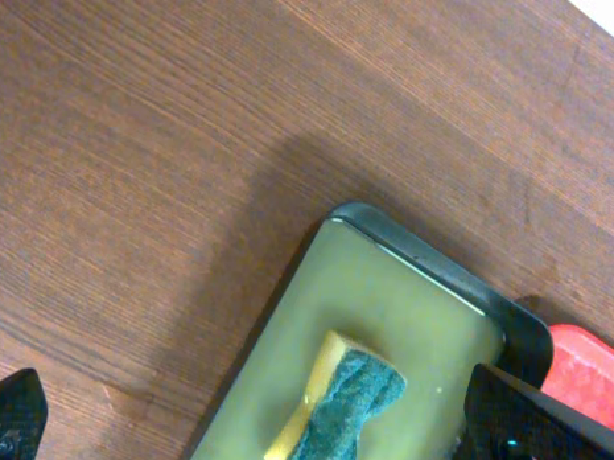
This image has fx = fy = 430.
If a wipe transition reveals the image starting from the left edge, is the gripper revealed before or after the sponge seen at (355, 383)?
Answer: Before
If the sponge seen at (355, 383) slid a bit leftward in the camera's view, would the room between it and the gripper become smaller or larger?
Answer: Smaller
